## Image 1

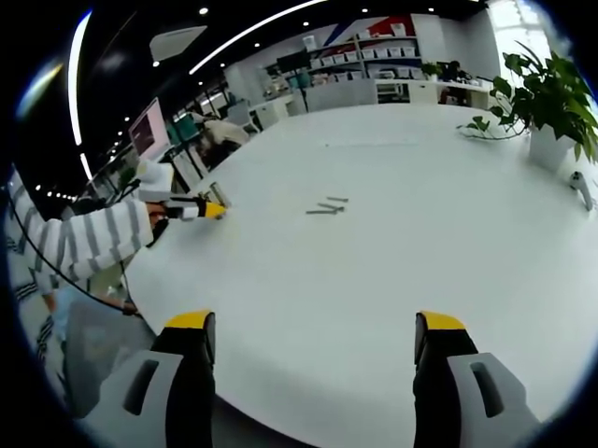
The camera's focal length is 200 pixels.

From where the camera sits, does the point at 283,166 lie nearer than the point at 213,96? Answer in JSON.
{"result": true}
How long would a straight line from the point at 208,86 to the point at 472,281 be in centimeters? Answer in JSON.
{"result_cm": 654.0}
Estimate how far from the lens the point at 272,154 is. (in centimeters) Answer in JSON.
{"result_cm": 61.2}
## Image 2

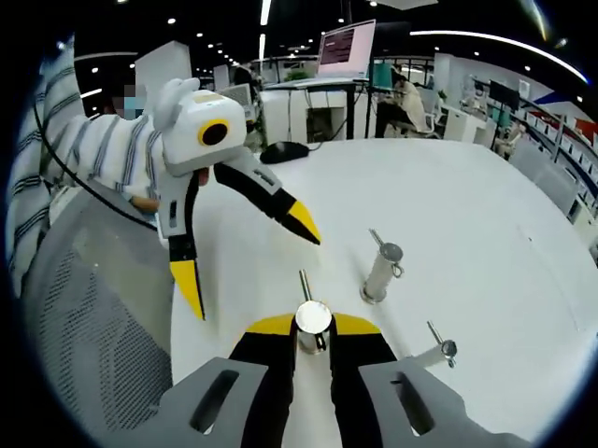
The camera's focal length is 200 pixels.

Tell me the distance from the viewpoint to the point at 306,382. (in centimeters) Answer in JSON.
{"result_cm": 12.4}
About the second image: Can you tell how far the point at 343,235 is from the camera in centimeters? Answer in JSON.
{"result_cm": 24.4}
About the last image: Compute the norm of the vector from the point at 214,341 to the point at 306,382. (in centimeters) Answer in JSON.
{"result_cm": 9.3}
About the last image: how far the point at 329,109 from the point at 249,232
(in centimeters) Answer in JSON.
{"result_cm": 226.6}
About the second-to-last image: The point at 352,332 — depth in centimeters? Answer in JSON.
{"result_cm": 17.1}
